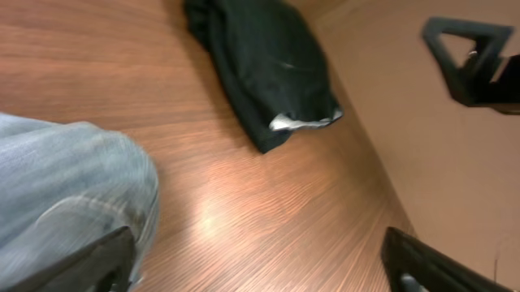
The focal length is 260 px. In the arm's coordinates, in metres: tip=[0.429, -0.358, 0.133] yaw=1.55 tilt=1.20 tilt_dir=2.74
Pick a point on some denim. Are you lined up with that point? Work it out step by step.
Denim: pixel (80, 182)
Where the gripper would land if lowered straight down: (116, 276)
Gap right in the image ≈ -0.046 m
Gap up in the image ≈ 0.045 m
Image right, in the arm's axes = (cos(yaw), sin(yaw)) = (cos(1.55), sin(1.55)) = (0.021, 1.000)
Image up, in the arm's axes = (-sin(yaw), cos(yaw)) = (-1.000, 0.021)
Move = gap right × image right + gap up × image up = -0.046 × (0.021, 1.000) + 0.045 × (-1.000, 0.021) = (-0.046, -0.045) m
Goal = tip + move = (0.429, -0.358) + (-0.046, -0.045) = (0.383, -0.403) m
Length of the move = √((-0.046)² + (-0.045)²) = 0.064 m
Lined up (within 0.02 m)? 0.064 ≥ 0.02, so no
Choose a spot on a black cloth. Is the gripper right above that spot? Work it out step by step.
Black cloth: pixel (253, 35)
Where the gripper would land if lowered straight down: (116, 276)
Gap right in the image ≈ 0.060 m
Gap up in the image ≈ 0.275 m
Image right, in the arm's axes = (cos(yaw), sin(yaw)) = (cos(1.55), sin(1.55)) = (0.021, 1.000)
Image up, in the arm's axes = (-sin(yaw), cos(yaw)) = (-1.000, 0.021)
Move = gap right × image right + gap up × image up = 0.060 × (0.021, 1.000) + 0.275 × (-1.000, 0.021) = (-0.274, 0.066) m
Goal = tip + move = (0.429, -0.358) + (-0.274, 0.066) = (0.155, -0.292) m
Length of the move = √((-0.274)² + 0.066²) = 0.282 m
Lined up (within 0.02 m)? 0.282 ≥ 0.02, so no
